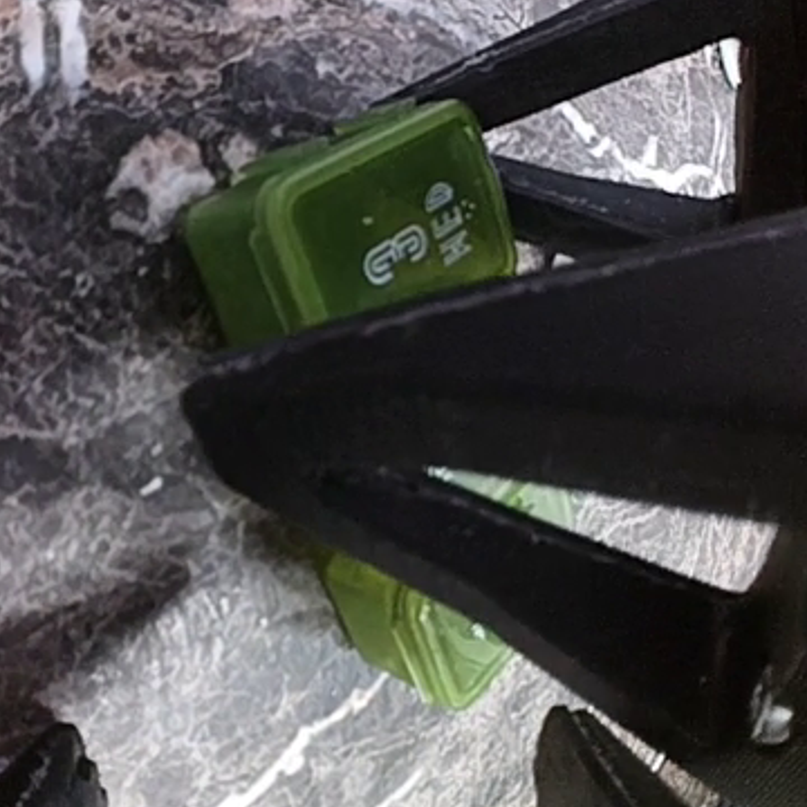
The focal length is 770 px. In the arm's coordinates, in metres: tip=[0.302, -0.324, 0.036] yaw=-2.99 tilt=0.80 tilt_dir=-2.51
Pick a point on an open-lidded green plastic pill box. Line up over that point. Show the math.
Open-lidded green plastic pill box: at (364, 218)
Where the gripper would land: (215, 693)
Gap right in the picture ≈ 0.006 m
Gap up in the picture ≈ 0.069 m
Picture right, in the arm's axes = (cos(yaw), sin(yaw)) = (cos(-2.99), sin(-2.99)) = (-0.989, -0.151)
Picture up, in the arm's axes = (-sin(yaw), cos(yaw)) = (0.151, -0.989)
Move = gap right * picture right + gap up * picture up = 0.006 * (-0.989, -0.151) + 0.069 * (0.151, -0.989) = (0.004, -0.069) m
Goal = tip + move = (0.302, -0.324) + (0.004, -0.069) = (0.306, -0.393) m
Length of the move = sqrt(0.004^2 + (-0.069)^2) = 0.069 m
Lined up already (within 0.02 m)? 0.069 >= 0.02, so no
